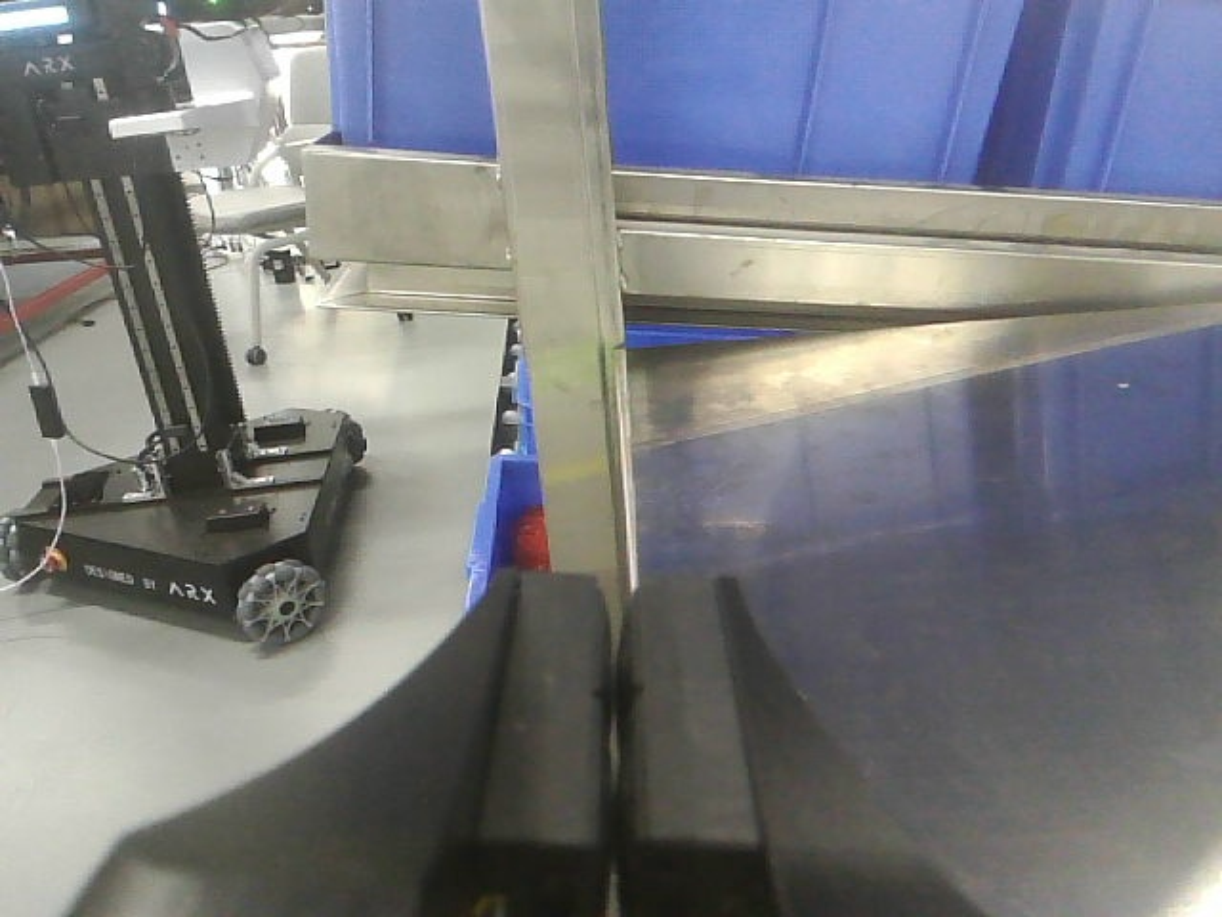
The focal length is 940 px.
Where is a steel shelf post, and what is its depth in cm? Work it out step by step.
Location: (566, 289)
Opposite edges: (521, 326), (624, 316)
Apparent size = √((624 - 521)² + (326 - 316)²) = 103 px
True size ≈ 6.4 cm
Depth = focal length · true size / apparent size = 940 · 6.4 / 103 = 58.4 cm
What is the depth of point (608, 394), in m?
0.59
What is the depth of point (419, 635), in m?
1.58
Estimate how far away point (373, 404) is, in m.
2.53
